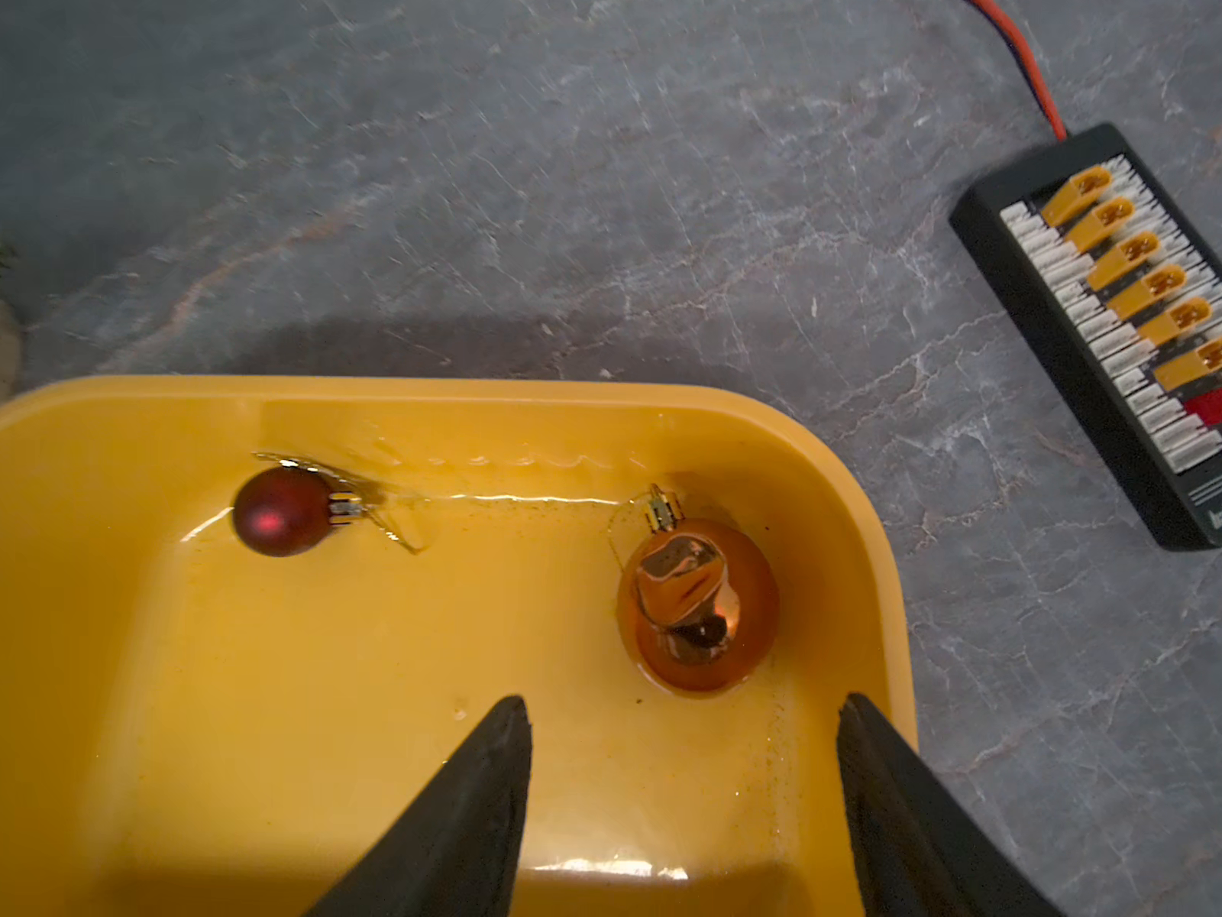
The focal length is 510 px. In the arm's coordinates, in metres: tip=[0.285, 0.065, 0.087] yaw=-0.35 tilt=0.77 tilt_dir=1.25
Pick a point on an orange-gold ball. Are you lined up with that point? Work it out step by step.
Orange-gold ball: at (696, 607)
Spot straight below the gripper: (711, 692)
Offset right in the picture ≈ -0.004 m
Offset up in the picture ≈ 0.023 m
Picture right, in the arm's axes = (cos(yaw), sin(yaw)) = (cos(-0.35), sin(-0.35)) = (0.939, -0.343)
Picture up, in the arm's axes = (-sin(yaw), cos(yaw)) = (0.343, 0.939)
Move = offset right * picture right + offset up * picture up = -0.004 * (0.939, -0.343) + 0.023 * (0.343, 0.939) = (0.004, 0.023) m
Goal = tip + move = (0.285, 0.065) + (0.004, 0.023) = (0.289, 0.088) m
Length of the move = sqrt(0.004^2 + 0.023^2) = 0.023 m
Lined up (within 0.02 m)? 0.023 >= 0.02, so no
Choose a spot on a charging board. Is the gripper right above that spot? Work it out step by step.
Charging board: at (1156, 332)
Spot straight below the gripper: (711, 692)
Offset right in the picture ≈ 0.156 m
Offset up in the picture ≈ 0.109 m
Picture right, in the arm's axes = (cos(yaw), sin(yaw)) = (cos(-0.35), sin(-0.35)) = (0.939, -0.343)
Picture up, in the arm's axes = (-sin(yaw), cos(yaw)) = (0.343, 0.939)
Move = offset right * picture right + offset up * picture up = 0.156 * (0.939, -0.343) + 0.109 * (0.343, 0.939) = (0.184, 0.049) m
Goal = tip + move = (0.285, 0.065) + (0.184, 0.049) = (0.469, 0.114) m
Length of the move = sqrt(0.184^2 + 0.049^2) = 0.190 m
Lined up (within 0.02 m)? 0.190 >= 0.02, so no
